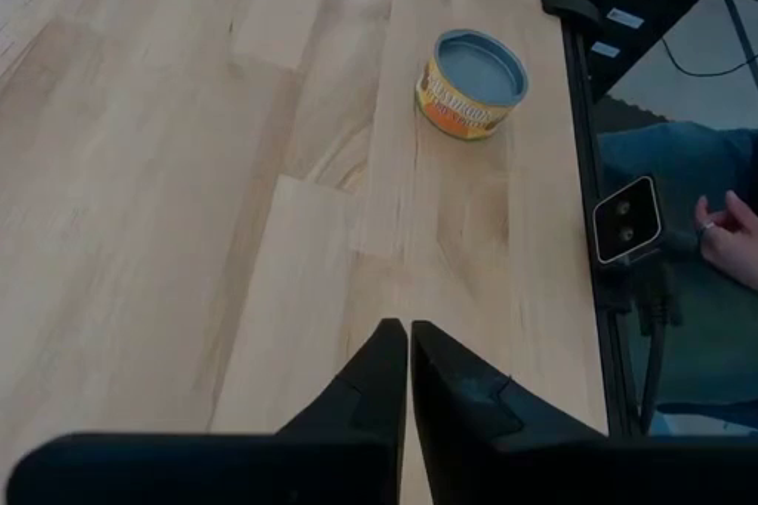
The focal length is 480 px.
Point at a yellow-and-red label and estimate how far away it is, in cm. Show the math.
Location: (464, 117)
Opposite edges: (417, 82), (494, 130)
Size in the image = √((494 − 417)² + (130 − 82)²) = 91 px
Real size ≈ 5.8 cm
Distance = focal length × real size ÷ size in the image = 480 × 5.8 ÷ 91 = 30.6 cm
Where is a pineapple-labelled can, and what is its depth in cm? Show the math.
Location: (474, 80)
Opposite edges: (433, 124), (501, 43)
Size in the image = √((501 − 433)² + (124 − 43)²) = 106 px
Real size ≈ 7.1 cm
Distance = focal length × real size ÷ size in the image = 480 × 7.1 ÷ 106 = 32.2 cm
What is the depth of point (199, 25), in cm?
29.1
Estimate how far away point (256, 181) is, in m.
0.26
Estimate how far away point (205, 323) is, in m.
0.22
